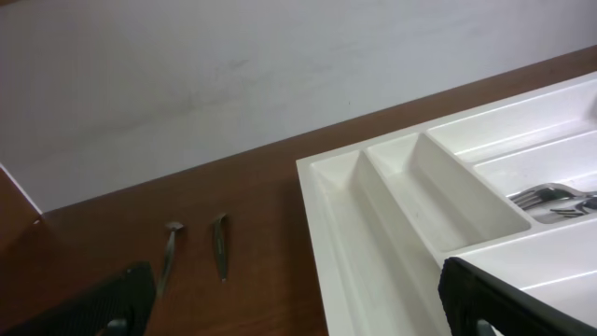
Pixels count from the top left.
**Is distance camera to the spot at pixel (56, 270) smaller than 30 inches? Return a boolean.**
true

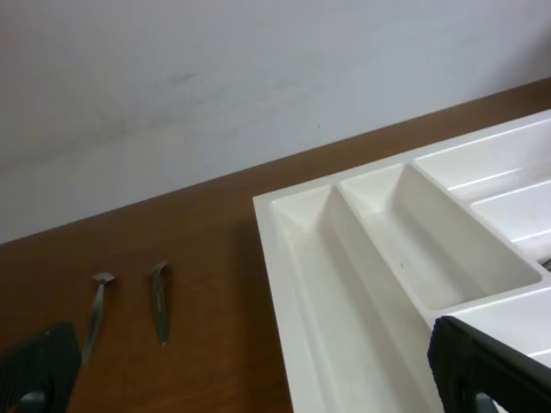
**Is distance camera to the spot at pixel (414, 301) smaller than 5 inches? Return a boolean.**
false

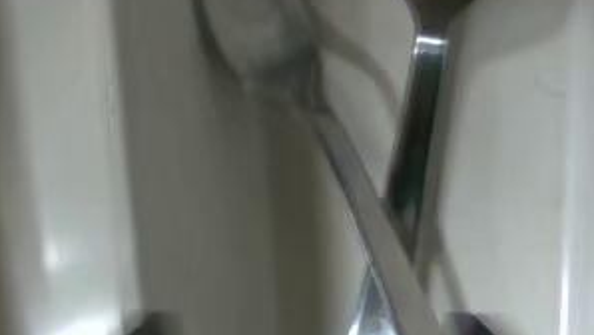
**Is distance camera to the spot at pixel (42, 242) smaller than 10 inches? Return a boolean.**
true

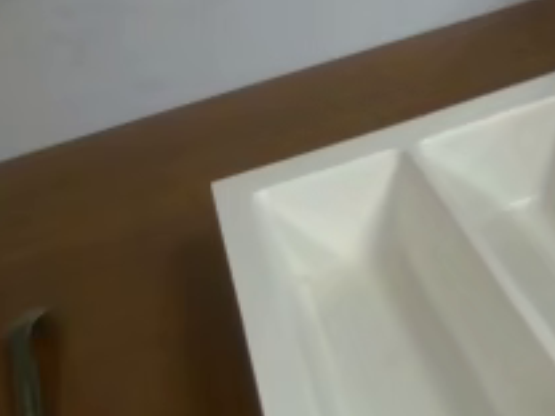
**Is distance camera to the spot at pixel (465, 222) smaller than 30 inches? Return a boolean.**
true

